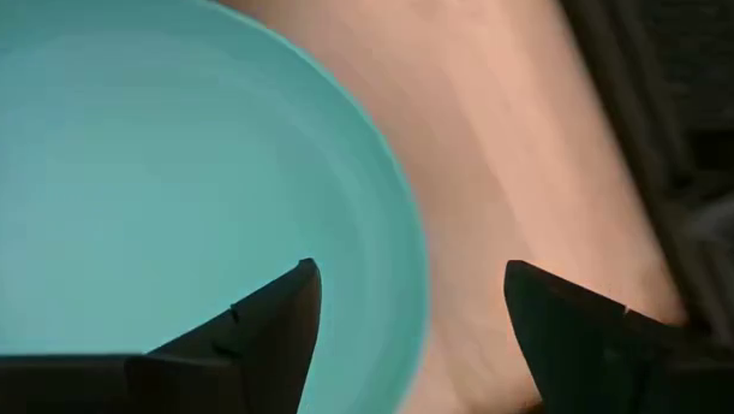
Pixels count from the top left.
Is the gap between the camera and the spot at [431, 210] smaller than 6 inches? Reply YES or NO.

NO

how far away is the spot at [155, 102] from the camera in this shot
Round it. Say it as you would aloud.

seven inches

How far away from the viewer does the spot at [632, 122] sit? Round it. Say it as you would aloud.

eight inches

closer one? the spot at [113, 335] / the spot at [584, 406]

the spot at [584, 406]

